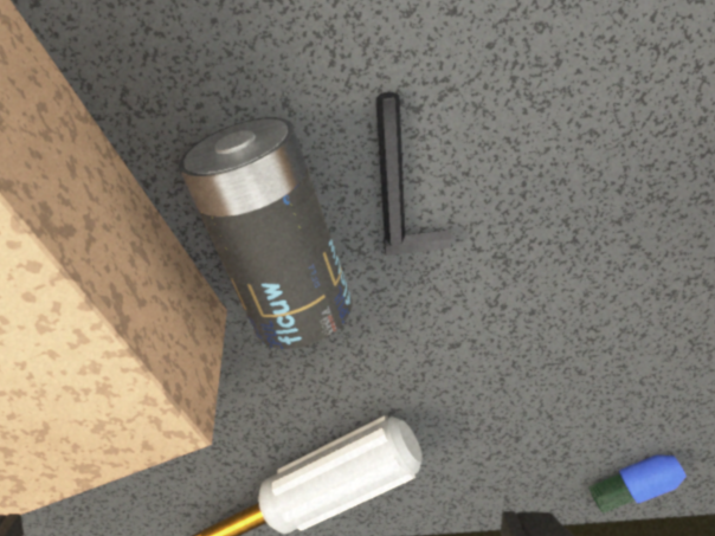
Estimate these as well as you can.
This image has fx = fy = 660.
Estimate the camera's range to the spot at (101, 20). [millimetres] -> I'd estimate 171 millimetres.
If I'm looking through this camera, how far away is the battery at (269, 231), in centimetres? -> It's roughly 17.3 centimetres from the lens.
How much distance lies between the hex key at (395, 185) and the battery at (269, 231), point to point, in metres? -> Looks like 0.046 metres.
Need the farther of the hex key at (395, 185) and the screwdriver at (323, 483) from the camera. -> My answer is the screwdriver.
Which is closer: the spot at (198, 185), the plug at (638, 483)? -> That's the spot at (198, 185).
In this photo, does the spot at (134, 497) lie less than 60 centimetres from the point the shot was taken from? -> yep
